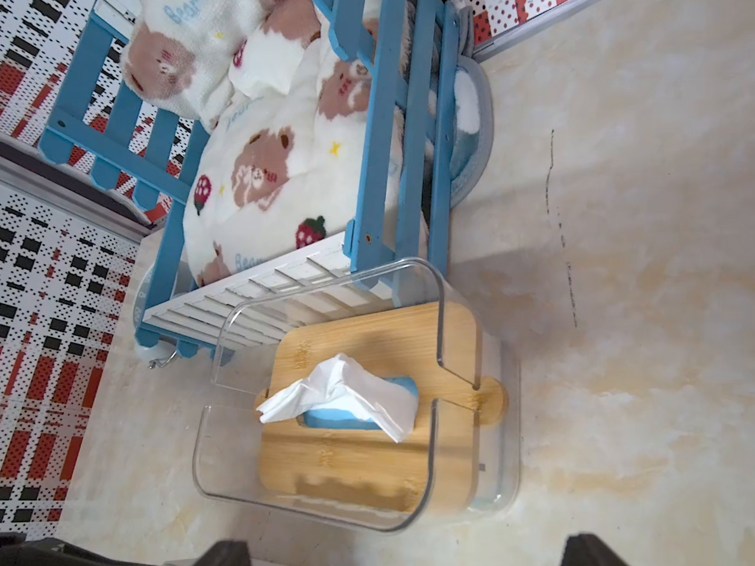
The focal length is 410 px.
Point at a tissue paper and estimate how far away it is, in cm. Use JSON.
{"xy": [342, 386], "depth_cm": 21.7}
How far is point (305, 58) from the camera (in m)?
0.36
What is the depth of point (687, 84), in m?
0.26
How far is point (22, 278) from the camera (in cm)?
67.1
